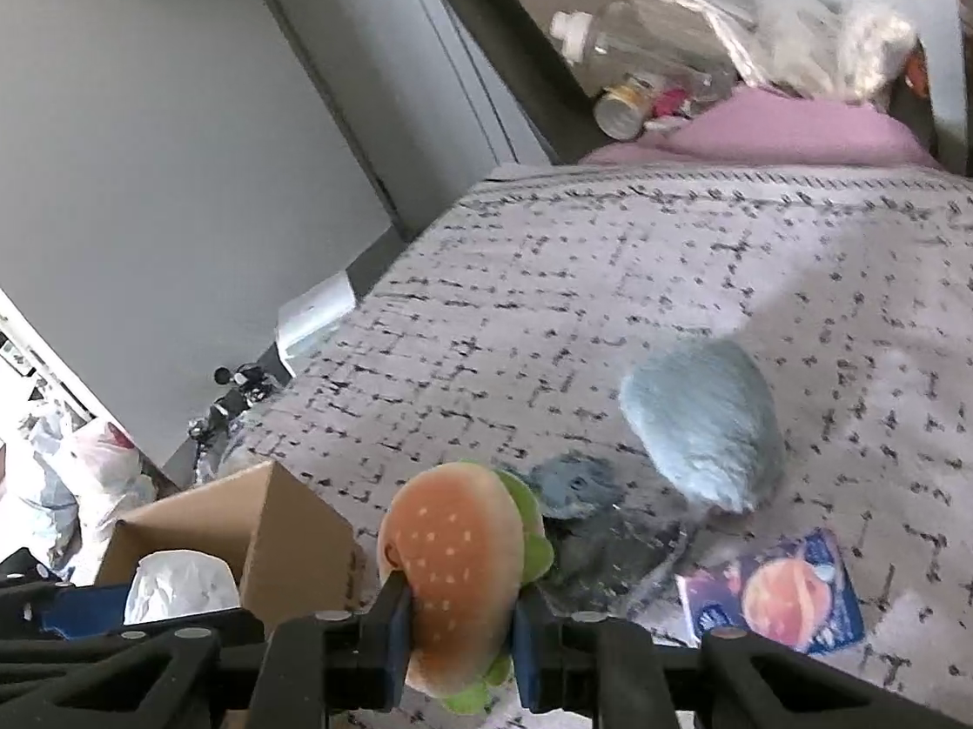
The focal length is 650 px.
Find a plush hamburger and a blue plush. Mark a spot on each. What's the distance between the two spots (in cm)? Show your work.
Plush hamburger: pixel (459, 555), depth ≈ 12.5 cm
Blue plush: pixel (703, 429), depth ≈ 28.5 cm
Difference across the image ≈ 11.4 cm
Depth difference = 28.5 - 12.5 = 16.0 cm
Distance = √(difference across the image² + depth difference²) = √(11.4² + 16.0²) = 19.6 cm
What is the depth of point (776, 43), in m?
0.570
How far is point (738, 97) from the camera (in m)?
0.573
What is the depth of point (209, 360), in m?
1.455
